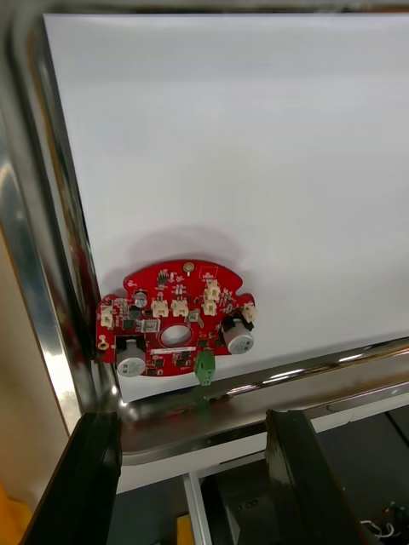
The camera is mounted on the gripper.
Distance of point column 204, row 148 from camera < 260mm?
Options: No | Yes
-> Yes
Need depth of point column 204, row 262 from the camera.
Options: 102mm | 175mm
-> 175mm
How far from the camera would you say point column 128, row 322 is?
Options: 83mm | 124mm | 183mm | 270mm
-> 183mm
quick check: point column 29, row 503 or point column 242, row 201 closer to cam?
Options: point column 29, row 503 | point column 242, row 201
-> point column 242, row 201
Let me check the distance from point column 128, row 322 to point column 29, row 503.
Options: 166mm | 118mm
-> 166mm
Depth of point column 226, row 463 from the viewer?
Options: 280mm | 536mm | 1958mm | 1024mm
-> 536mm
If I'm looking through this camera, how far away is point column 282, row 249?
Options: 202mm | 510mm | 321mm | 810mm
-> 202mm
